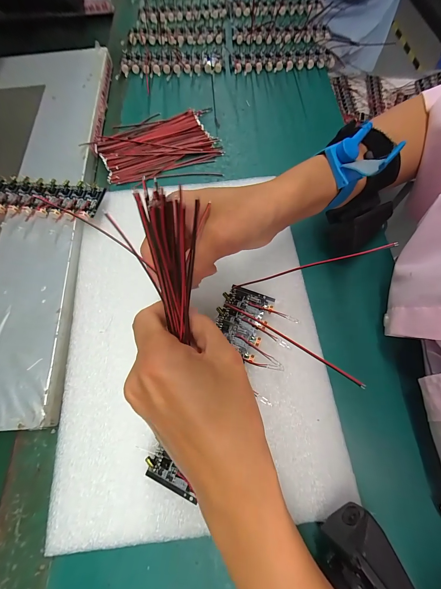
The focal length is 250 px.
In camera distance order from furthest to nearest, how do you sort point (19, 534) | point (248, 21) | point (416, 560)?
point (248, 21)
point (19, 534)
point (416, 560)

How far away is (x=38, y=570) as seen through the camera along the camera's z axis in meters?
0.177

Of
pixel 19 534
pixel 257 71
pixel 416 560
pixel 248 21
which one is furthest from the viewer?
pixel 248 21

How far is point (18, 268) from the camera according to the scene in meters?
0.250

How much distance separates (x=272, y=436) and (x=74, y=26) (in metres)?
0.772

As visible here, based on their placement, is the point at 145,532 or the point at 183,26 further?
the point at 183,26

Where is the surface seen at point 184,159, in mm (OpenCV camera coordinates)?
(-45, -170, 321)

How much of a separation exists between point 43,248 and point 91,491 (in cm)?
22.0

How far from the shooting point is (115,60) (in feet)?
1.321

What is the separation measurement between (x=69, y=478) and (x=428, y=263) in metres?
0.310

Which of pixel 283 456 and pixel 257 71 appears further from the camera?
pixel 257 71

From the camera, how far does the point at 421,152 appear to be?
212mm

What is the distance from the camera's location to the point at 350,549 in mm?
143

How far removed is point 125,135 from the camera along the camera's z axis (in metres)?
0.323

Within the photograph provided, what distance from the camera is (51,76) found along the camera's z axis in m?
0.362

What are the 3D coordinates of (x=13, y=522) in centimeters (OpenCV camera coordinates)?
(-15.3, 16.8, 18.8)

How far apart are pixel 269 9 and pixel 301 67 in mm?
187

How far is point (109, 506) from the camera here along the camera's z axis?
0.181 meters

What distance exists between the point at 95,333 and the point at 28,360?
0.053 meters

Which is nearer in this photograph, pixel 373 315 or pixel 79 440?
pixel 79 440

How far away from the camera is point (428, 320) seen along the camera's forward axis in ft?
0.591

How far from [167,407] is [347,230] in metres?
0.211

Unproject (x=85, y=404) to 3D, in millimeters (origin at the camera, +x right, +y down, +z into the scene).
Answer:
(-109, 89, 207)
